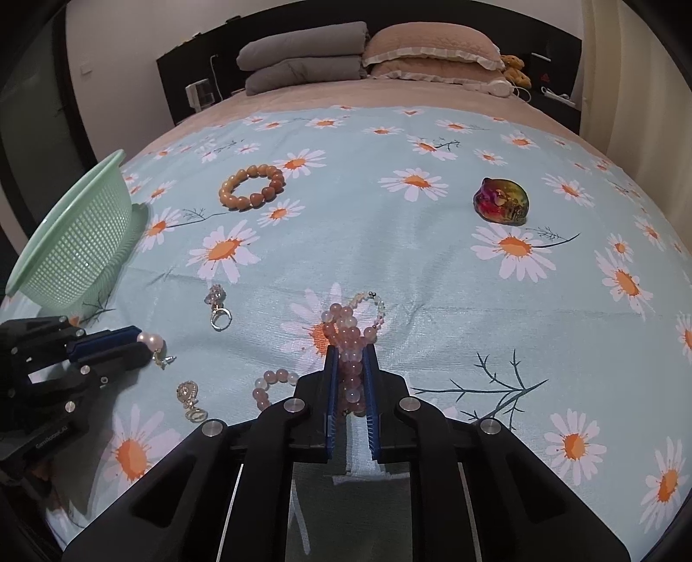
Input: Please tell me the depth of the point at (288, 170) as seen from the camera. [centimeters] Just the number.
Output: 24.4
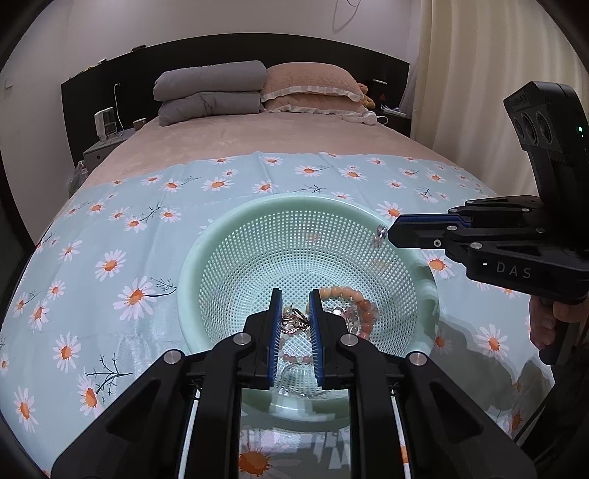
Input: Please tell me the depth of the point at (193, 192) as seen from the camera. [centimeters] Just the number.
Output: 39.3
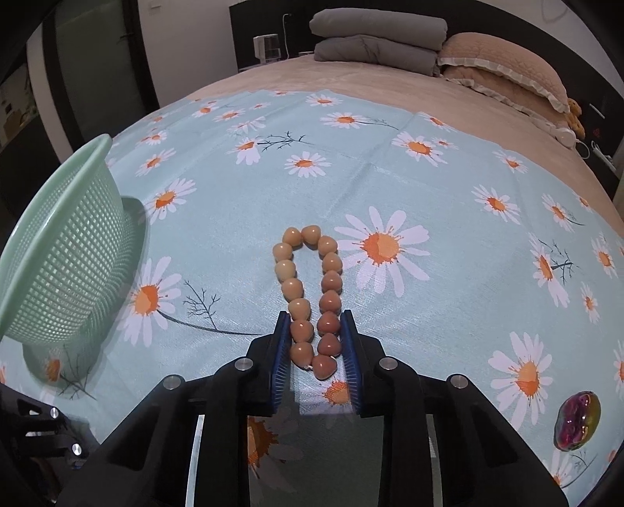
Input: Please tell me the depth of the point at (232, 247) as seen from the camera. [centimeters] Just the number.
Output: 14.7
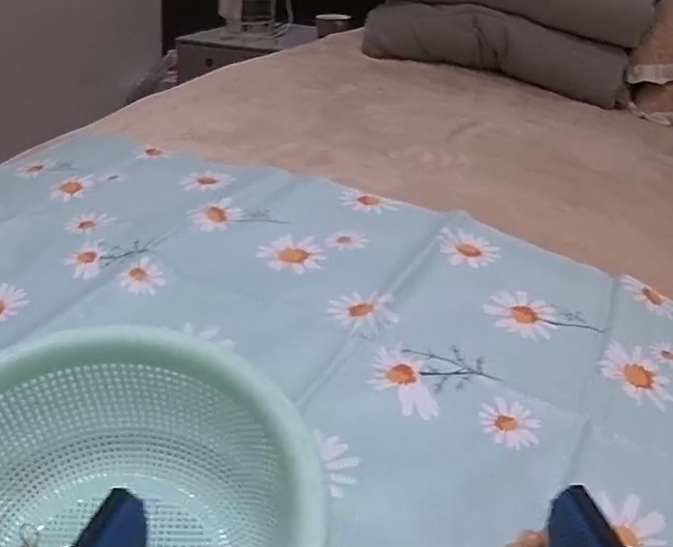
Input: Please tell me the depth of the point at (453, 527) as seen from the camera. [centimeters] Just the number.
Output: 28.2
